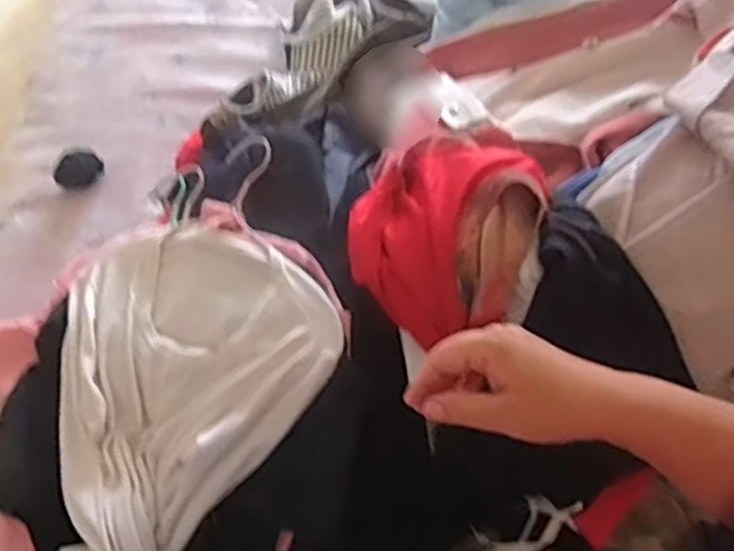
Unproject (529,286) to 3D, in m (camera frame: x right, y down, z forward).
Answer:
(0.166, 0.012, 0.770)

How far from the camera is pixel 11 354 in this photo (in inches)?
37.08

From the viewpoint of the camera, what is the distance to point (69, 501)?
2.856 feet

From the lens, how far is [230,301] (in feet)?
2.88

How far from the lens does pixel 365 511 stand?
90.8 cm

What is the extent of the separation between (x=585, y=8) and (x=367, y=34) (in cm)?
34.4

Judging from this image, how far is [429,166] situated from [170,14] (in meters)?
0.70

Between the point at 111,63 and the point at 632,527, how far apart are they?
1029mm

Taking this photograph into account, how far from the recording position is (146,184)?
1129mm

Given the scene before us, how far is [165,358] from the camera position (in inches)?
35.22

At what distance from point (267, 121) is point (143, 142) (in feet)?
0.72

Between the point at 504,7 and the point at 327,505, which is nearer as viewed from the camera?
the point at 327,505

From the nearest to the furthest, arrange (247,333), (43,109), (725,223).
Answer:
(725,223) < (247,333) < (43,109)

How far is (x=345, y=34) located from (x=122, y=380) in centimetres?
66.0

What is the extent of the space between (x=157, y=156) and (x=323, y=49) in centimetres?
32.3

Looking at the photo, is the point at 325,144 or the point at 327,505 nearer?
the point at 327,505

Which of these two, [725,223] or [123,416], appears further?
[123,416]

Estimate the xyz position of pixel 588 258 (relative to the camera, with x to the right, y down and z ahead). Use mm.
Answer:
(223, -17, 760)

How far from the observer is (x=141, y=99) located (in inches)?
47.03

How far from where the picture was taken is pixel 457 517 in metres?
0.90

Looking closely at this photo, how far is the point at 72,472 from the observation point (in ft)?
2.89

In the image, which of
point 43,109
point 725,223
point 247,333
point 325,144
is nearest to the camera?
point 725,223

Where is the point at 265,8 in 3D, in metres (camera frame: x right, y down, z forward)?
(-0.178, -0.465, 1.279)
